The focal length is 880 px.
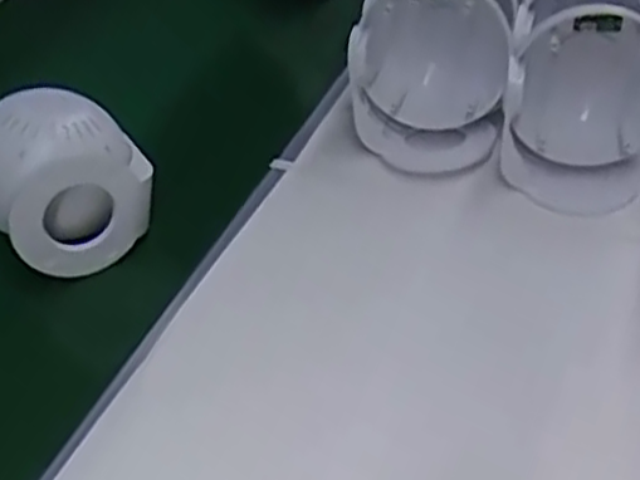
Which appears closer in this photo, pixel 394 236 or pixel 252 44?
pixel 394 236

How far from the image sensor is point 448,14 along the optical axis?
1.972 feet

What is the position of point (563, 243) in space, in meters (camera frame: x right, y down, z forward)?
(0.157, 0.002, 0.565)

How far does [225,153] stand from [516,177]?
20.10 inches

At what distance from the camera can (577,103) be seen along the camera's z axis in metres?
0.583

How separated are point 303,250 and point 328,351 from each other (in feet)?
0.263

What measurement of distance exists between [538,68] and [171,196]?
0.586m

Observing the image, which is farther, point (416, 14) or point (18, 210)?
point (416, 14)

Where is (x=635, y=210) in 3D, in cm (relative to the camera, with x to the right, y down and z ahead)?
(20.5, -1.9, 56.9)

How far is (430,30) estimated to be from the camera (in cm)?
61.5

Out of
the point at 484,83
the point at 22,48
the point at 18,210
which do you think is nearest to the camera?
the point at 18,210

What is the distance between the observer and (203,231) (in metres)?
1.065

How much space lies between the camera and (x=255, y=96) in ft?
3.314

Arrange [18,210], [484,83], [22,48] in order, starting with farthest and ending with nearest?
[22,48], [484,83], [18,210]

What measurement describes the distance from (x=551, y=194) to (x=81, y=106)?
31.6cm

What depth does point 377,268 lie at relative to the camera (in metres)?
0.577

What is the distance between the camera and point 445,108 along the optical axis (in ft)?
2.058

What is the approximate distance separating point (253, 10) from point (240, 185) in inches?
8.10

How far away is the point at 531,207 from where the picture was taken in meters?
0.585

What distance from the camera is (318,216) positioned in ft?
2.001

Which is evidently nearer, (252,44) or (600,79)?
(600,79)

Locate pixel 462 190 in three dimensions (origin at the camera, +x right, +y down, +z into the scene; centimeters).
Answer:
(9.7, -3.4, 60.1)

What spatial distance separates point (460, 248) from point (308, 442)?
0.521ft
